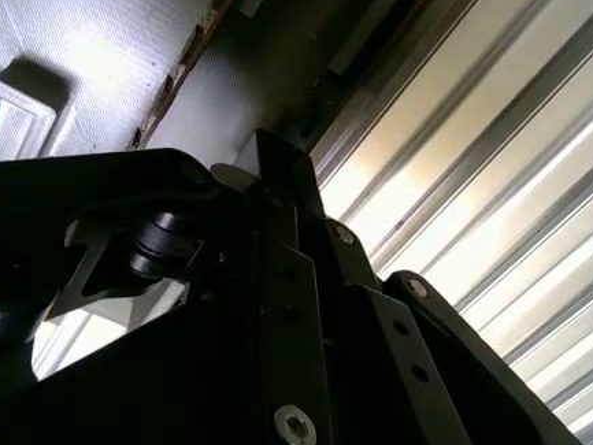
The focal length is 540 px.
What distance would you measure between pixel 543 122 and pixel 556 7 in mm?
35

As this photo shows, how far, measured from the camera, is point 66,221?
0.083m

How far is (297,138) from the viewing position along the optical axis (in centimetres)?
15.8

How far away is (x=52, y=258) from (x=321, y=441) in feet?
0.143

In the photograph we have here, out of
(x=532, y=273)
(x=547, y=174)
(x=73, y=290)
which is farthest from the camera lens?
(x=532, y=273)

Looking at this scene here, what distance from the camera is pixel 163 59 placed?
13.9 cm

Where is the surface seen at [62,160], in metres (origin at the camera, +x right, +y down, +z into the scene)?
(-0.042, -0.011, 0.094)

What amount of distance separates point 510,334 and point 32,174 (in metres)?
0.192

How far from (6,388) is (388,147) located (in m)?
0.129

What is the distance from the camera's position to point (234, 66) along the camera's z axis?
0.143m

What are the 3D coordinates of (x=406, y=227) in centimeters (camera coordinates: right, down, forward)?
(3.7, 0.2, 18.7)

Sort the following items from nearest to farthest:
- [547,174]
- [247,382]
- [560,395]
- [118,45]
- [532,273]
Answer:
[247,382] < [118,45] < [547,174] < [532,273] < [560,395]

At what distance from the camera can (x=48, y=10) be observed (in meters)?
0.129

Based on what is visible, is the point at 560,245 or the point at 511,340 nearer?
the point at 560,245

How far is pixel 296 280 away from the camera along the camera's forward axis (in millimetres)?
91

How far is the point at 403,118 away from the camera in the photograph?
0.163 m

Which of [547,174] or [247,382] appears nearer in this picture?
[247,382]

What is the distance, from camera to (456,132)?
0.551 feet

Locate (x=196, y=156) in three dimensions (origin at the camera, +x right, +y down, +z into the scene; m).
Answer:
(-0.029, -0.019, 0.156)

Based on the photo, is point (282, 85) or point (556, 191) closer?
point (282, 85)

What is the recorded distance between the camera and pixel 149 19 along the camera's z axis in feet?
0.437

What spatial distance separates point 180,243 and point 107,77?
58mm

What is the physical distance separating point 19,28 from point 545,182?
0.165 meters
